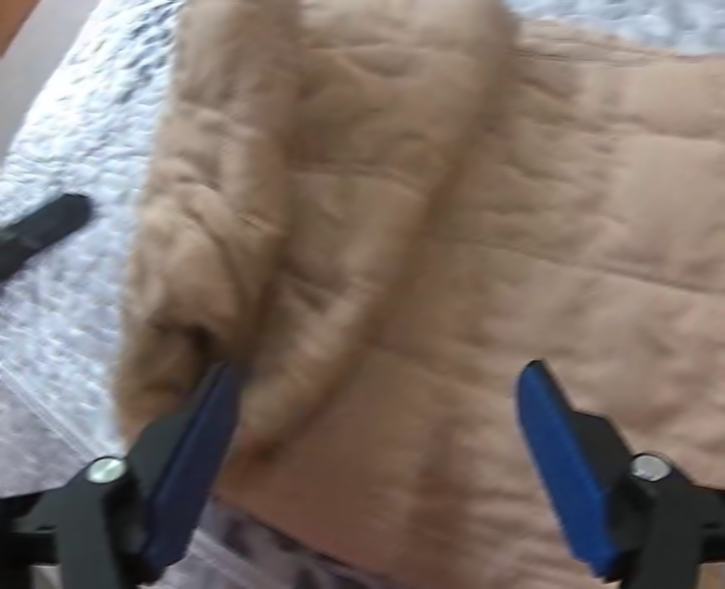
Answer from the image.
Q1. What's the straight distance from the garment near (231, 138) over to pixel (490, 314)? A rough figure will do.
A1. 13 cm

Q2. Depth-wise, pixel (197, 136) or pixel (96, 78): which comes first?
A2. pixel (197, 136)

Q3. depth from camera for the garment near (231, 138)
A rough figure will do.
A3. 21 cm

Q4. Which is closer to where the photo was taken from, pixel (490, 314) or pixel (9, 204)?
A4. pixel (490, 314)

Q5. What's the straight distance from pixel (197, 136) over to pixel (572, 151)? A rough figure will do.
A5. 17 cm

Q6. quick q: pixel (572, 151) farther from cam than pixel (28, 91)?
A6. no

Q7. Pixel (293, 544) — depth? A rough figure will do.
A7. 25 cm

